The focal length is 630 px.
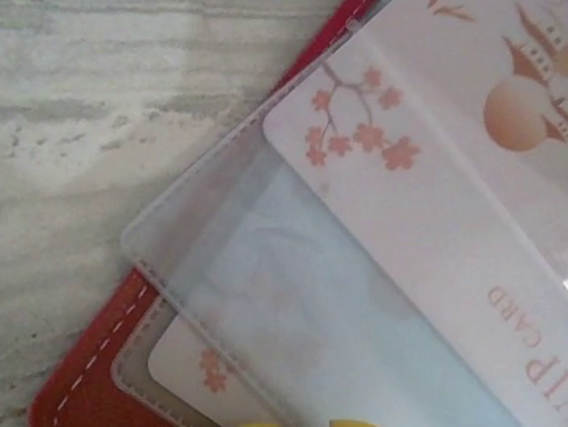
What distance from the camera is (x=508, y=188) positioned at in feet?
0.344

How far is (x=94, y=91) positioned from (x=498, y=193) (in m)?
0.067

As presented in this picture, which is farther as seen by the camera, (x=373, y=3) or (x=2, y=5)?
(x=373, y=3)

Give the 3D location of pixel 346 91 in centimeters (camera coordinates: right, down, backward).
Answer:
(1.0, -2.0, -10.3)

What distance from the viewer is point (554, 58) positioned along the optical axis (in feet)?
0.350

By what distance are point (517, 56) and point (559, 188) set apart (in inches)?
0.93

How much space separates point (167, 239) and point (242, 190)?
14 millimetres

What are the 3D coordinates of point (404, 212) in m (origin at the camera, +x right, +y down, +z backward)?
(0.020, 0.000, -0.102)

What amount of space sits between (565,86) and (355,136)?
0.038 metres

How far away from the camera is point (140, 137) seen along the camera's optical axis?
9.7 cm

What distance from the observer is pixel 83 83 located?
94 mm

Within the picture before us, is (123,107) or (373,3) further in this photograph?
(373,3)

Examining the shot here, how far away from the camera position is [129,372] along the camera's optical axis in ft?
0.292

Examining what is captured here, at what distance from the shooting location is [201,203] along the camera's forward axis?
9.7 cm

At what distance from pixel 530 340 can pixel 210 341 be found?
0.053 m

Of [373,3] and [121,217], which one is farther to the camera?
[373,3]

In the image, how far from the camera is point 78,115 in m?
0.093

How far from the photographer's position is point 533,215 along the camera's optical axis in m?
0.105

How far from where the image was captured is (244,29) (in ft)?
0.354

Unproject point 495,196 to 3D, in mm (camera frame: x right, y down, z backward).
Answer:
(35, -3, -104)

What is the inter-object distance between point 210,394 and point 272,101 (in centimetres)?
4.9
